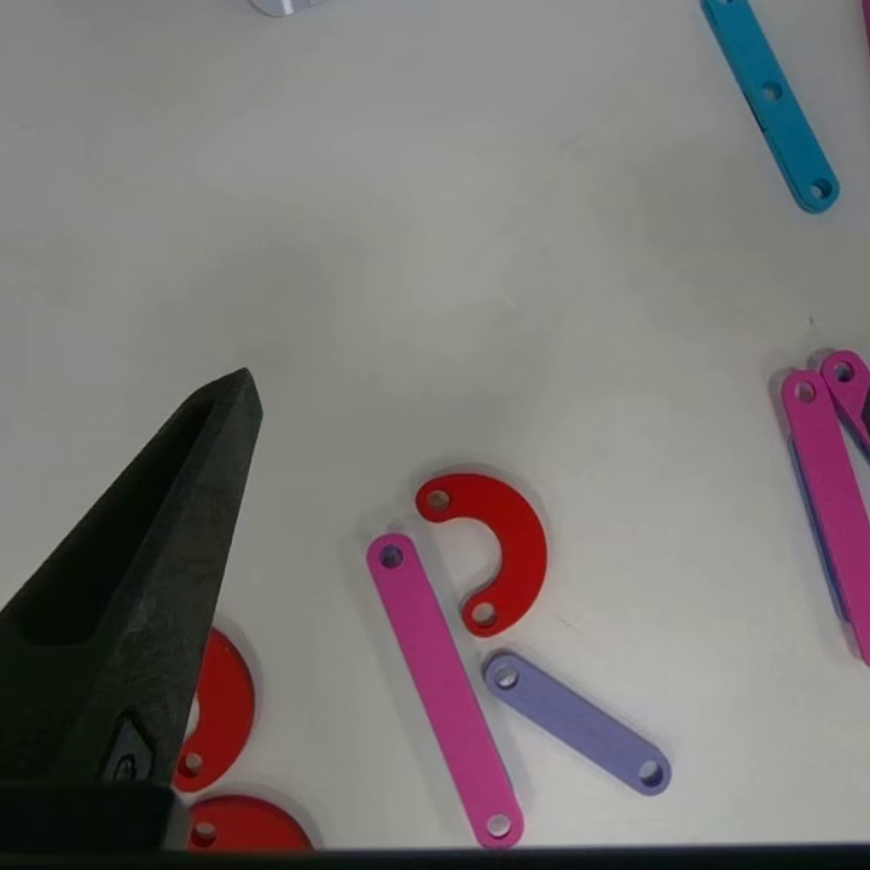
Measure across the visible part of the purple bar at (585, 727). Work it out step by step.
Real size ≈ 9.1 cm
Endpoints: (485, 661), (668, 783)
Size in the image = sqrt((668 - 485)^2 + (783 - 661)^2) = 220 px
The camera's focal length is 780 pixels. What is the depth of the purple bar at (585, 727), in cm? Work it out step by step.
Distance = focal length * real size / size in the image = 780 * 9.1 / 220 = 32.3 cm
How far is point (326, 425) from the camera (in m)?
0.33
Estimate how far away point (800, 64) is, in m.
0.36
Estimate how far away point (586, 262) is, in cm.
34.5
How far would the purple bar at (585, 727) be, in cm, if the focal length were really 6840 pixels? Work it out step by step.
Distance = focal length * real size / size in the image = 6840 * 9.1 / 220 = 282.9 cm
